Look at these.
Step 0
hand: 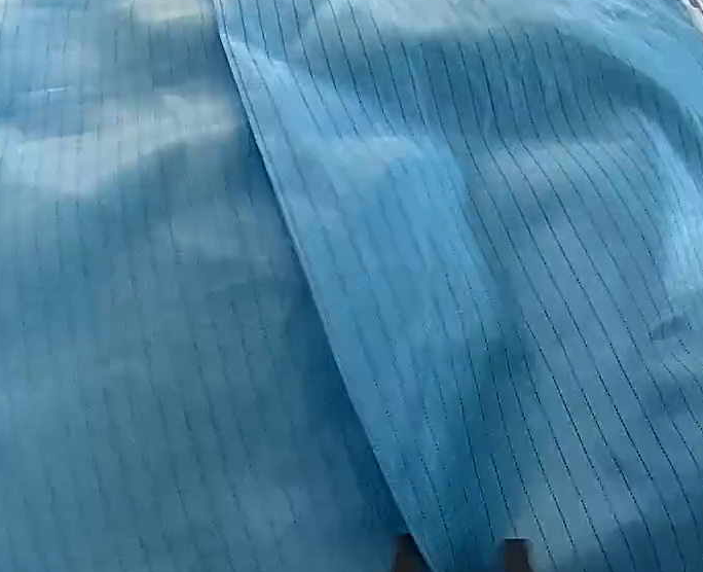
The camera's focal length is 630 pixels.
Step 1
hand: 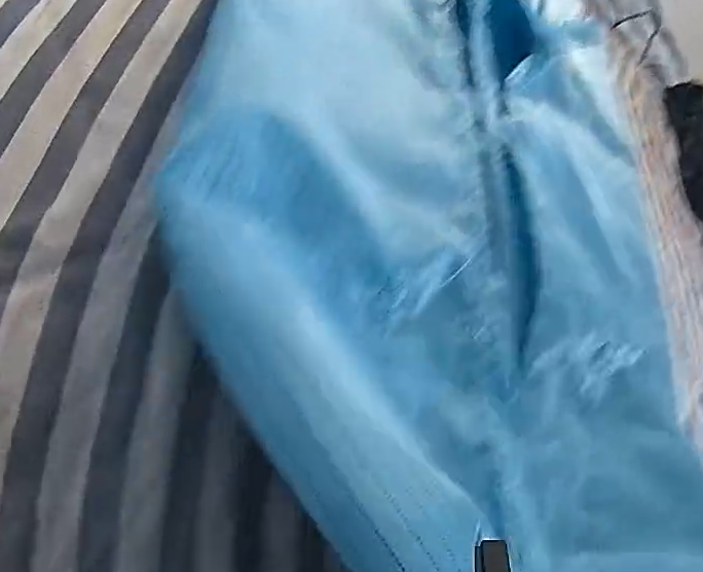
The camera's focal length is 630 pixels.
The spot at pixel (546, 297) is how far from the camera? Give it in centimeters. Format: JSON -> {"answer_cm": 27.3}
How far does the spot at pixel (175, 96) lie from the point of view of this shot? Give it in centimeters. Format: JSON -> {"answer_cm": 21.2}
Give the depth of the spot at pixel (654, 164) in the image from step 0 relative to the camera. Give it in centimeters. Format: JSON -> {"answer_cm": 16.4}
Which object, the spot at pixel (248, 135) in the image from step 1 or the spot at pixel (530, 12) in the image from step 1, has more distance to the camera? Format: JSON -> {"answer": "spot at pixel (530, 12) in the image from step 1"}
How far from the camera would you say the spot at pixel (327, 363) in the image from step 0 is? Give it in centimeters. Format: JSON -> {"answer_cm": 12.7}
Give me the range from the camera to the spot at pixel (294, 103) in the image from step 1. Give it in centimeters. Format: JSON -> {"answer_cm": 22.4}
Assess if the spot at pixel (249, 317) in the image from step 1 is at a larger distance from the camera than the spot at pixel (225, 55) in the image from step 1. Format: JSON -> {"answer": false}
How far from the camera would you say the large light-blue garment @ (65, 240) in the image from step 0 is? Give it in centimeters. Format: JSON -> {"answer_cm": 13.4}
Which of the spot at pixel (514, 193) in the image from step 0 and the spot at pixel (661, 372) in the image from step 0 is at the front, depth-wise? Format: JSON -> {"answer": "spot at pixel (661, 372) in the image from step 0"}
